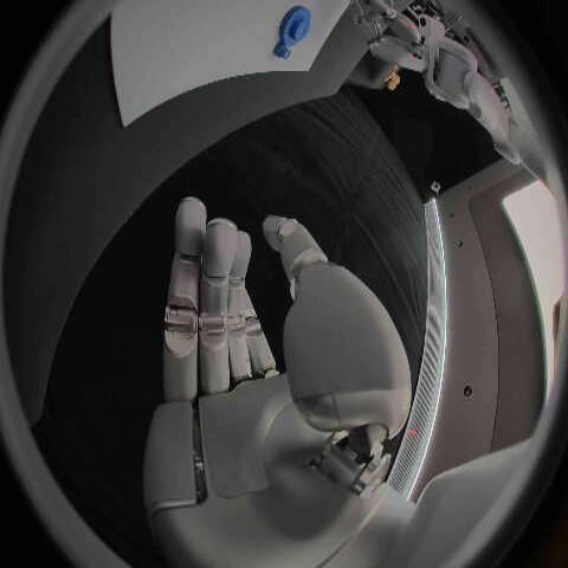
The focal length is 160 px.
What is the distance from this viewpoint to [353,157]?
1165mm

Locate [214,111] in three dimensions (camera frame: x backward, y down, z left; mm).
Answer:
(-175, -207, 97)

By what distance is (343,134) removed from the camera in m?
1.166

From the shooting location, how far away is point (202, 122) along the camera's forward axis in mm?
173

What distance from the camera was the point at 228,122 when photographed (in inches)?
8.63

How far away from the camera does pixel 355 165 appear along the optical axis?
3.822ft

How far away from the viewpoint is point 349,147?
1168 millimetres

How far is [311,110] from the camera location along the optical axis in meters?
1.020

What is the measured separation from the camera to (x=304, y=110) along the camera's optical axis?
0.981 metres

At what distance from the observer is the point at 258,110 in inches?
10.09
